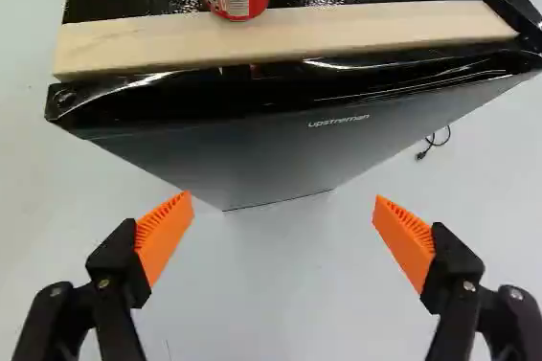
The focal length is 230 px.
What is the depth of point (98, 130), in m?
0.184
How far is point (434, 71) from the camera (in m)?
0.226
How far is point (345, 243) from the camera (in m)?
0.922
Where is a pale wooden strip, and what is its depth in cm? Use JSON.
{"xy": [352, 30], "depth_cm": 21.3}
